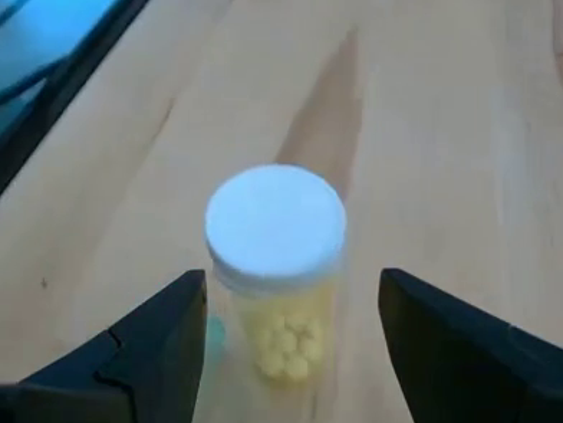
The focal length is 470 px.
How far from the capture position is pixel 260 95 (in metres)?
0.207

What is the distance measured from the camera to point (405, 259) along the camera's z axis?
15.2 centimetres

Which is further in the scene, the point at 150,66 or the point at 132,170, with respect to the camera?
the point at 150,66

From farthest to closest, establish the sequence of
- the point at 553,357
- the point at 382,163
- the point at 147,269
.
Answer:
1. the point at 382,163
2. the point at 147,269
3. the point at 553,357

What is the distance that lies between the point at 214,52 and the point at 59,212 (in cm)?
11.2

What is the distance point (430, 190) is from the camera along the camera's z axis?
0.553 ft

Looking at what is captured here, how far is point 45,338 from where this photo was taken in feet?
0.458

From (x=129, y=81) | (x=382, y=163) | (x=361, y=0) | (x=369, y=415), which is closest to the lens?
(x=369, y=415)

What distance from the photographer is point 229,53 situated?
22.9 centimetres

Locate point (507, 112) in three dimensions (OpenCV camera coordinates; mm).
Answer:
(91, -40, 192)

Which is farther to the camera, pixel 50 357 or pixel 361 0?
pixel 361 0

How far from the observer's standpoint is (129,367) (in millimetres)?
62

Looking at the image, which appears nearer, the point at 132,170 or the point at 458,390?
the point at 458,390

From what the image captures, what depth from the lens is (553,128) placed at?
0.184 metres

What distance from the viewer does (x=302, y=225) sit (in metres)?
0.087

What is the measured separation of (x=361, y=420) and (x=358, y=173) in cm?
8.7

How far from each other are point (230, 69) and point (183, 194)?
78 mm

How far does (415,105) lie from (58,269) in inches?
6.03

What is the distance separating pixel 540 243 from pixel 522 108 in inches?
2.63

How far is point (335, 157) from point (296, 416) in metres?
0.096

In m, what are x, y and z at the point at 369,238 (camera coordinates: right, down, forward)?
(0.029, 0.009, 0.157)

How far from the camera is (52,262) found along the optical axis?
0.157 meters

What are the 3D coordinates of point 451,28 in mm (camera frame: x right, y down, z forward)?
(83, -90, 231)
